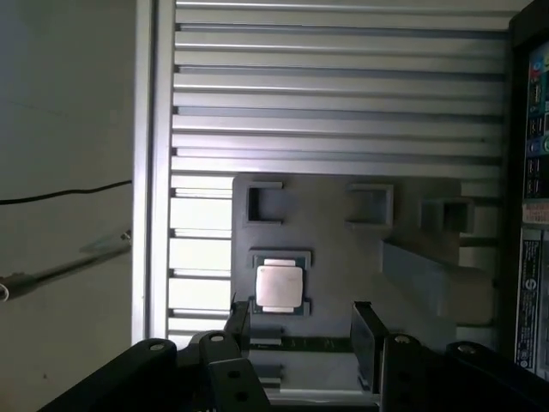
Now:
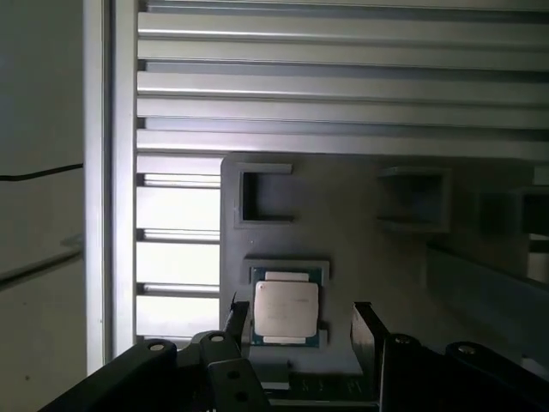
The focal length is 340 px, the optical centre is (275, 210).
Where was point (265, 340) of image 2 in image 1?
[264, 309]
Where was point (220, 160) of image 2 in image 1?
[232, 178]
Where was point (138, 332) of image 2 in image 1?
[170, 306]
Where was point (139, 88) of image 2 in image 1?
[173, 126]
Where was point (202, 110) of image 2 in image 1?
[219, 142]
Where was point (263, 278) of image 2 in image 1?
[263, 263]
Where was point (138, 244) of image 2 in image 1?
[171, 240]
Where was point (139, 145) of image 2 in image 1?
[173, 167]
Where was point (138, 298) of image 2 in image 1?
[170, 280]
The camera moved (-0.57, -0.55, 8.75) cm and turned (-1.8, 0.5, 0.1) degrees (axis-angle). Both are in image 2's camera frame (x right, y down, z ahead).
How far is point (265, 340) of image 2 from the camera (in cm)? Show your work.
Same point in image 1: (264, 309)
Lens distortion: small
Corrected for the turn = (264, 309) rotated by (1.8, -0.5, -0.1) degrees = (261, 298)
Parallax in y = 298 − 340 = -42 px
Pixels from centre = 298 − 210 = 88 px
Depth = (focal length × move down − pixels from centre × move ahead) / parallax = (340 × (-0.55) − 88 × 8.75) / (-42) = (-187 − 770) / (-42) = -957 / (-42) = 22.8 cm
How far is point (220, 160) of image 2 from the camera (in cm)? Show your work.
Same point in image 1: (232, 178)
Lens distortion: small
Corrected for the turn = (232, 178) rotated by (1.8, -0.5, -0.1) degrees = (229, 167)
Parallax in x = 229 − 220 = 9 px, too small to triangulate
Depth ≈ 23.8 cm
